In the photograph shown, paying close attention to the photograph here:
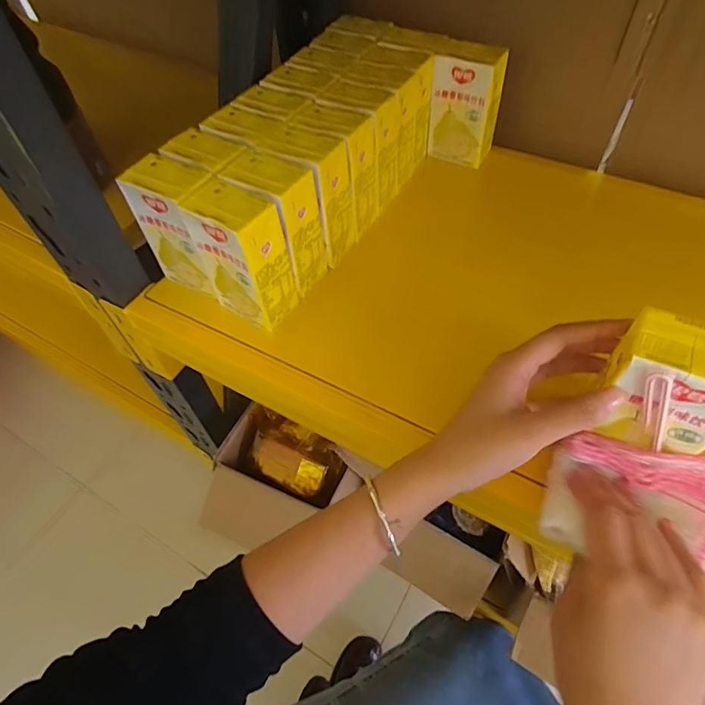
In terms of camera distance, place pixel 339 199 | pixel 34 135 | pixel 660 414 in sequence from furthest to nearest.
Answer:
pixel 339 199 > pixel 34 135 > pixel 660 414

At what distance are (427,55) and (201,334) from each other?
36.4 centimetres

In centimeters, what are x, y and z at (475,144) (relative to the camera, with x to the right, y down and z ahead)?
(13.3, -22.4, 50.9)

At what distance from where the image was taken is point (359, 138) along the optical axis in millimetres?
401

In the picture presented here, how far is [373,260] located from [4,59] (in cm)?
39.2

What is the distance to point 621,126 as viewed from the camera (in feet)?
1.68

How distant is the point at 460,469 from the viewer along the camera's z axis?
27.8 cm

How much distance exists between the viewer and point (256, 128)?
40.3cm

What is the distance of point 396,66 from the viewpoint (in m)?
0.46

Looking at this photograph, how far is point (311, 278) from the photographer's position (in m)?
0.42

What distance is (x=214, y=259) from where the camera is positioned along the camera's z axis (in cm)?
37.6

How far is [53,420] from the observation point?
1331 millimetres

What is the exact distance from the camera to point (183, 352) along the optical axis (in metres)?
0.50

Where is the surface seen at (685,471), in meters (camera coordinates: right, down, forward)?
(0.206, 0.074, 0.281)

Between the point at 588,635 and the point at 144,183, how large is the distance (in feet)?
1.34

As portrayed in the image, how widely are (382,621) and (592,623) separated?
77.9cm

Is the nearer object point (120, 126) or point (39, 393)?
point (120, 126)

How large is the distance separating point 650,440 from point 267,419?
450 millimetres

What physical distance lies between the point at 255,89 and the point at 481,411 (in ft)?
1.20

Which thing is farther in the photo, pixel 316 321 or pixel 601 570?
pixel 316 321

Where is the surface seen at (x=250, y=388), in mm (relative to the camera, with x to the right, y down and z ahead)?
(-125, 44, 557)

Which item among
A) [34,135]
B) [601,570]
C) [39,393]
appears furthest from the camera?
[39,393]

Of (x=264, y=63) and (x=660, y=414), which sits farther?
(x=264, y=63)
